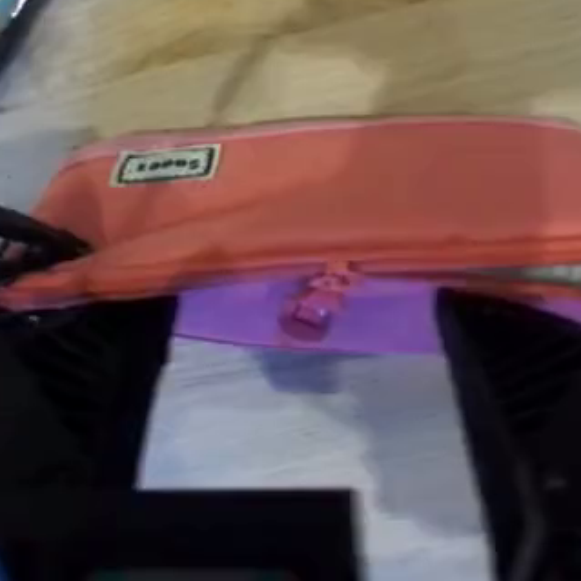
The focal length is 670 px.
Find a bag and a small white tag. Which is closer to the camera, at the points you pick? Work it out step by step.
Bag: at (305, 223), depth ≈ 20.1 cm
Small white tag: at (188, 163), depth ≈ 23.0 cm
Compare the depths: 20.1 < 23.0
Closer to the camera: bag
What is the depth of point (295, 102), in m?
0.268
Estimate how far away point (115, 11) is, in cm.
26.8
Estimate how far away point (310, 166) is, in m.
0.222
